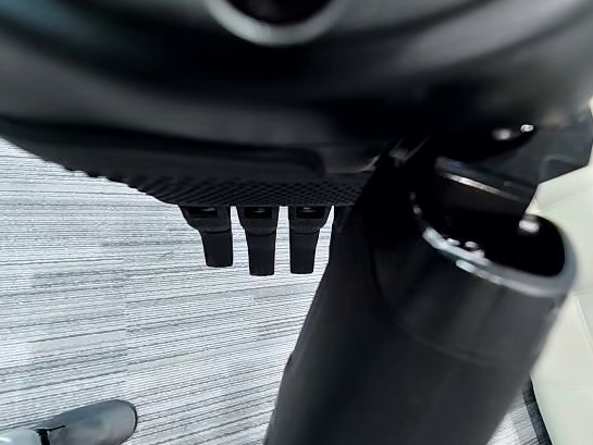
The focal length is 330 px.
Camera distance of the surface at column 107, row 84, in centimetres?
roughly 5.2 cm
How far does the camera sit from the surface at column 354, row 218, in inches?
roughly 2.8 in
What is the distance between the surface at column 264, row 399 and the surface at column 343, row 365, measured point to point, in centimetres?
roughly 59.8 cm
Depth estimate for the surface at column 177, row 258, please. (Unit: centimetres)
roughly 59.5 cm
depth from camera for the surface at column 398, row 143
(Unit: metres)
roughly 0.061 m
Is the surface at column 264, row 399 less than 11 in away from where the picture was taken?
no
